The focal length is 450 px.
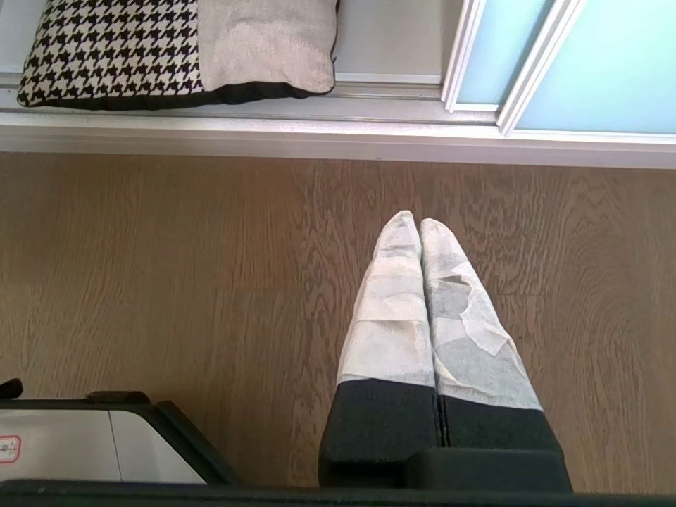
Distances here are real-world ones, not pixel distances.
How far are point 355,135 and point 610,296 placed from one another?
0.460 m

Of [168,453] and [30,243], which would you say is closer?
[168,453]

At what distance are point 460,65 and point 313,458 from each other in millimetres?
573

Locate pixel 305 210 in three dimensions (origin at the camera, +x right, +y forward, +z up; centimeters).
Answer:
(-5.0, 73.3, 6.9)

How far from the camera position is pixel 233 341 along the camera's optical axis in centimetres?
69.0

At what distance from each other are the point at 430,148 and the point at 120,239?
1.672ft

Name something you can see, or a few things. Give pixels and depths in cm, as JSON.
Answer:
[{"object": "door", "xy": [660, 64], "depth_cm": 49.2}]

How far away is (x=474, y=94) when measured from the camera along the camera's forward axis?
63.4 centimetres

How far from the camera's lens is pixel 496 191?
713 millimetres

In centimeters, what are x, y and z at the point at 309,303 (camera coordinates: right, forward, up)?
(-4.1, 69.6, -7.6)

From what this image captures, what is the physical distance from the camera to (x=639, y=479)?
1.970 ft

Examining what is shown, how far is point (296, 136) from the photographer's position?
0.710 m

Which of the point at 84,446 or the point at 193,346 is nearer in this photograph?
the point at 84,446

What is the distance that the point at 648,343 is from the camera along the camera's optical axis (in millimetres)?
640

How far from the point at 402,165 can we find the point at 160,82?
369mm

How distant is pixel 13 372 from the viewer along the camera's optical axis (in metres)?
0.702

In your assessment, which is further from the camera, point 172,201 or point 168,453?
point 172,201

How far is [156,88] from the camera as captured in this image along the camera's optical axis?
619mm
